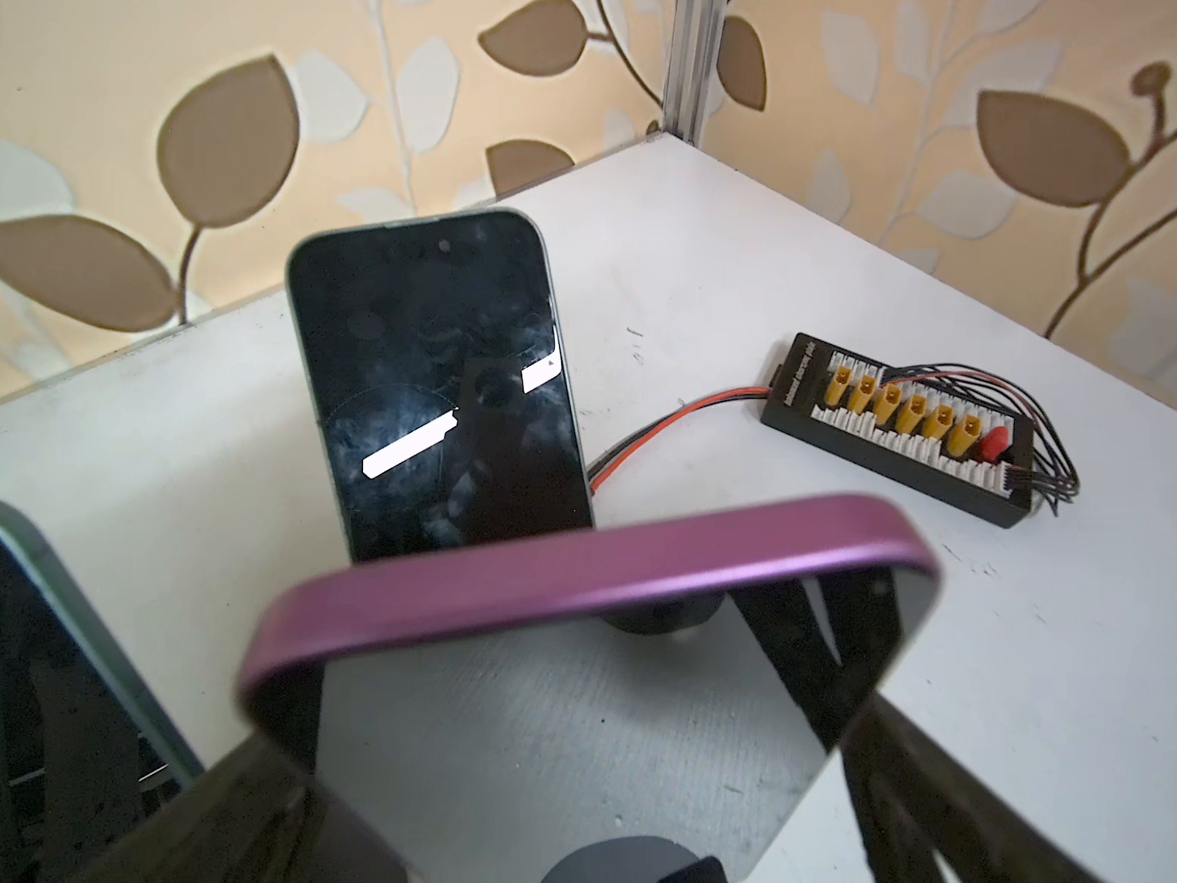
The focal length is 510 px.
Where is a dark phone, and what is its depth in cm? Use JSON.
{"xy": [419, 301], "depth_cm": 14.0}
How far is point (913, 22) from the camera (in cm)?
39.2
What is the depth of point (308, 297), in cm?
13.5
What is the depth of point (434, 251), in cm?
14.0
